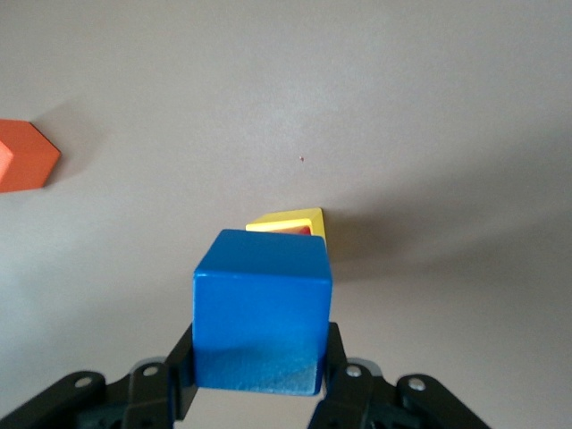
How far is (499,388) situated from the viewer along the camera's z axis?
0.915 feet

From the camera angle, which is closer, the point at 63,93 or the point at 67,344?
the point at 63,93

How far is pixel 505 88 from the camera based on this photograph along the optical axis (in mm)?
237

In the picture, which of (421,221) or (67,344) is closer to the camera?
(421,221)

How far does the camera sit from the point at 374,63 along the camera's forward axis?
25.5 centimetres

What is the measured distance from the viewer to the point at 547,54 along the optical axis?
0.748 feet

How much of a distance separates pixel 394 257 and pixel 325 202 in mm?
72

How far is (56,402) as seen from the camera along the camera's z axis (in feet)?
0.319

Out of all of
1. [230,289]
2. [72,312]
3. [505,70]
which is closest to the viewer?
[230,289]

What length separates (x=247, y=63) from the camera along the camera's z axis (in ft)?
0.916

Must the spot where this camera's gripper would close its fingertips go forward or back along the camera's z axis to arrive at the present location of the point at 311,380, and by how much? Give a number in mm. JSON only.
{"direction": "back", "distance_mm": 33}

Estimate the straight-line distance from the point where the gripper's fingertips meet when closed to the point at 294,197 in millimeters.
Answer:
149

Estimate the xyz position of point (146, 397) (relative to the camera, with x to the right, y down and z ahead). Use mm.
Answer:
(-42, 53, 100)

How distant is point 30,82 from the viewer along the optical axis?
0.335 m

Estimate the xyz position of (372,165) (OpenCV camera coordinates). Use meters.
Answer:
(0.066, -0.039, 0.270)

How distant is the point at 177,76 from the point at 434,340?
1.021 feet

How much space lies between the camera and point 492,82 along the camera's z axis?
0.239 meters

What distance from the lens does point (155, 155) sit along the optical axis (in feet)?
1.039

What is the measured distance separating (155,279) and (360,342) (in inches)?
8.13

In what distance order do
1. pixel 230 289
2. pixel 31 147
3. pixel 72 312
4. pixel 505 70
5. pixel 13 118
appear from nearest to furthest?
1. pixel 230 289
2. pixel 505 70
3. pixel 31 147
4. pixel 13 118
5. pixel 72 312

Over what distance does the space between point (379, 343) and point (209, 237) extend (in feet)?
0.583

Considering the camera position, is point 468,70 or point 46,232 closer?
point 468,70

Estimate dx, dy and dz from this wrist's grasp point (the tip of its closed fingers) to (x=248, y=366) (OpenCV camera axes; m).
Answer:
(-0.005, -0.002, -0.032)

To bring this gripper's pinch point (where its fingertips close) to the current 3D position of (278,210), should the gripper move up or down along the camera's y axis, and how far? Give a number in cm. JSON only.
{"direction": "up", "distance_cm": 6.4}

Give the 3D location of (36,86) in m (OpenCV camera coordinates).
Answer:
(-0.246, -0.127, 0.334)

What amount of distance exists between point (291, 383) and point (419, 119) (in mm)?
207

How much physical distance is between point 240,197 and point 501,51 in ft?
0.728
